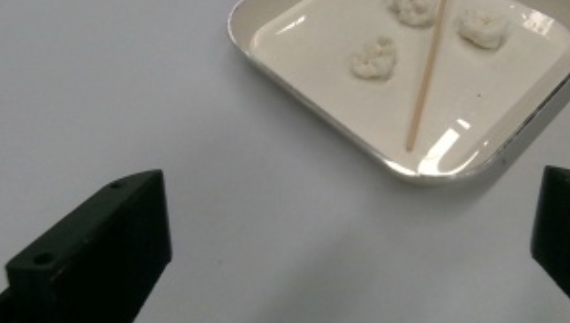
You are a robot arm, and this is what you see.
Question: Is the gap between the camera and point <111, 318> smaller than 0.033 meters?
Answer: no

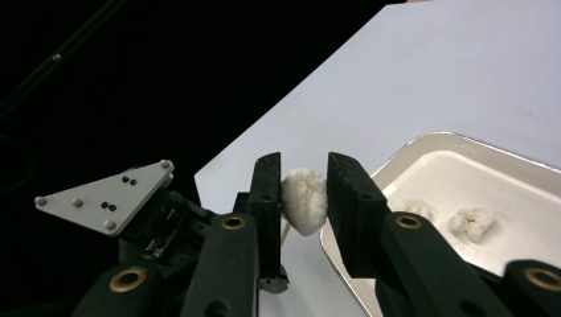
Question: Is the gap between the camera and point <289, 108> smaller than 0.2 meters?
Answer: no

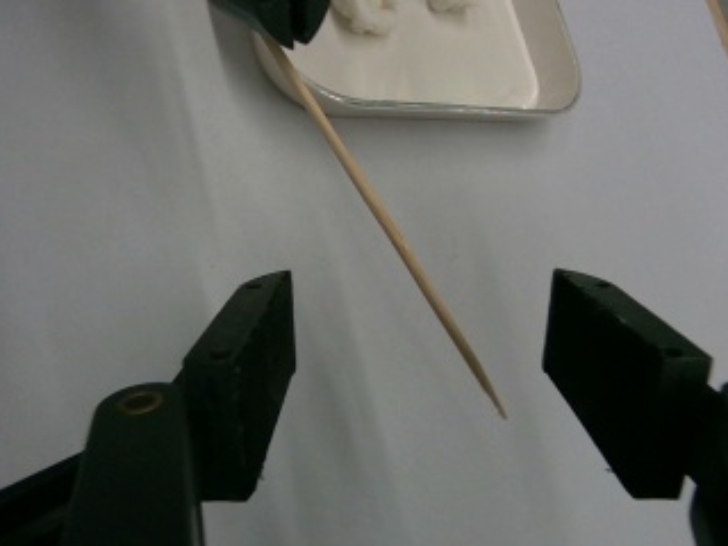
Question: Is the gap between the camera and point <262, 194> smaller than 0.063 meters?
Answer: no

